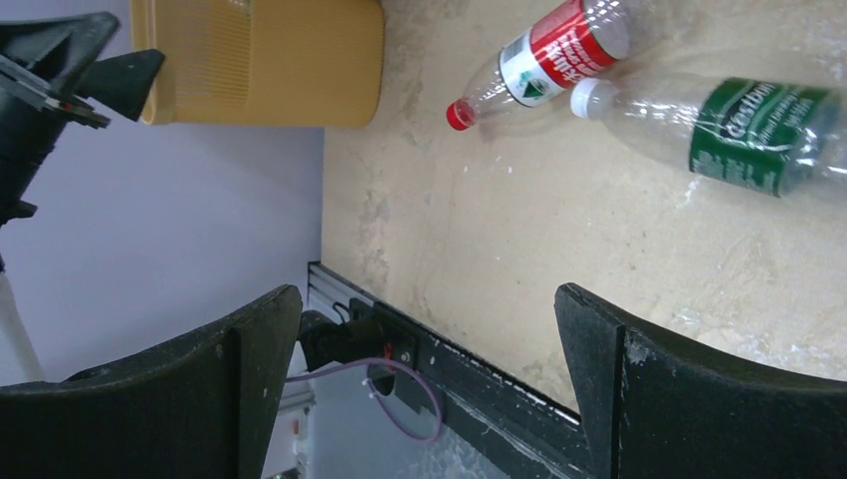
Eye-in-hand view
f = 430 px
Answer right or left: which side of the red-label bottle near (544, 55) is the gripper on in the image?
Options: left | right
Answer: left
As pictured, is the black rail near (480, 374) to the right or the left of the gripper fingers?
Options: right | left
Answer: right
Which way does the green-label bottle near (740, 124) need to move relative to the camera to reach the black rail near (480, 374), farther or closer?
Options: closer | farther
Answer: farther
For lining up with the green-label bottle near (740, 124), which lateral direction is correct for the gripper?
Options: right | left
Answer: right
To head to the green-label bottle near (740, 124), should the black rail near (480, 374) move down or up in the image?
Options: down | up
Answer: up
